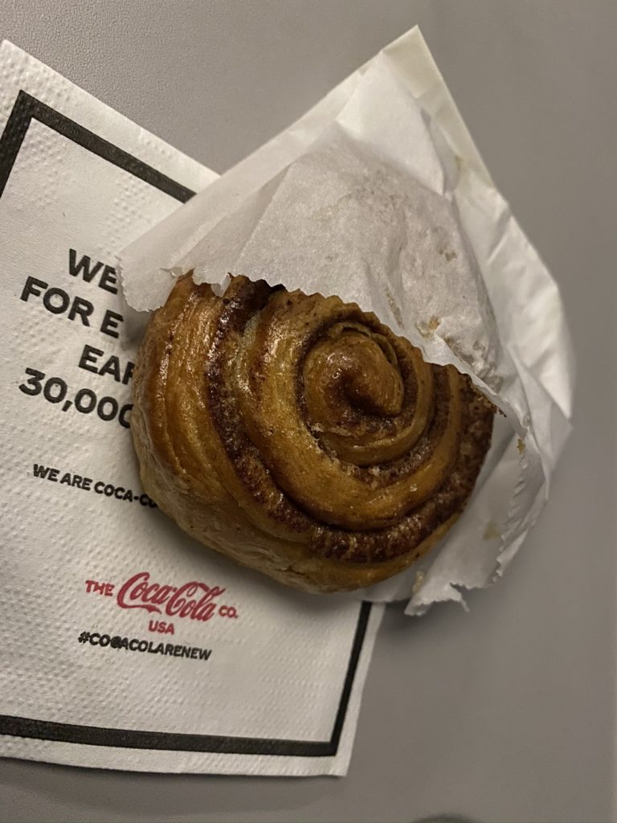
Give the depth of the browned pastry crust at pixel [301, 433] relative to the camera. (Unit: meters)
0.209 m
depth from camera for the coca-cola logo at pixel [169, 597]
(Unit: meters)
0.227 m
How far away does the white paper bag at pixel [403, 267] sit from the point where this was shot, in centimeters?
21.6 cm
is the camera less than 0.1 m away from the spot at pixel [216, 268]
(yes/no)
No
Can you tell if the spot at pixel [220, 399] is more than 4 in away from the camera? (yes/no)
Yes
